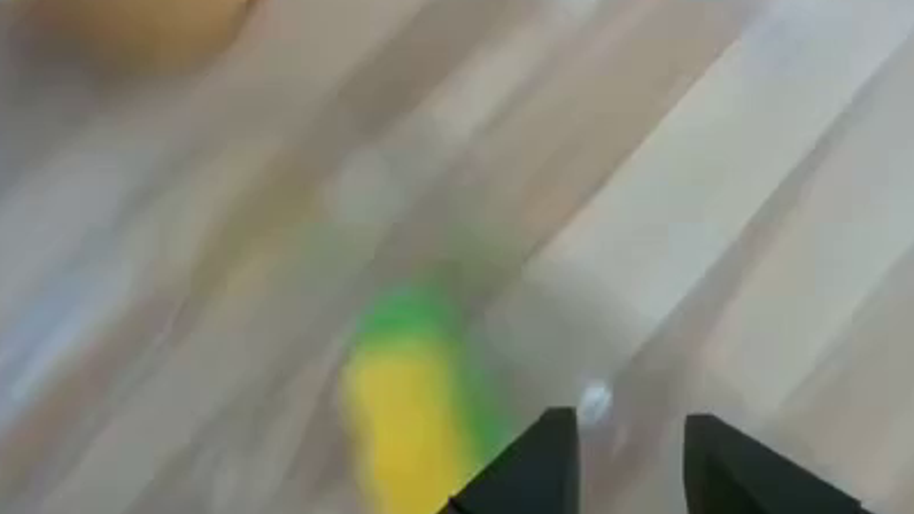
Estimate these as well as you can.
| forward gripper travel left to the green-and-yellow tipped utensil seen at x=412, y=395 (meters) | 0.139 |
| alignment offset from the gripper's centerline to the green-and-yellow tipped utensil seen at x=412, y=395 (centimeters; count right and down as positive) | -6.4, 6.2 |
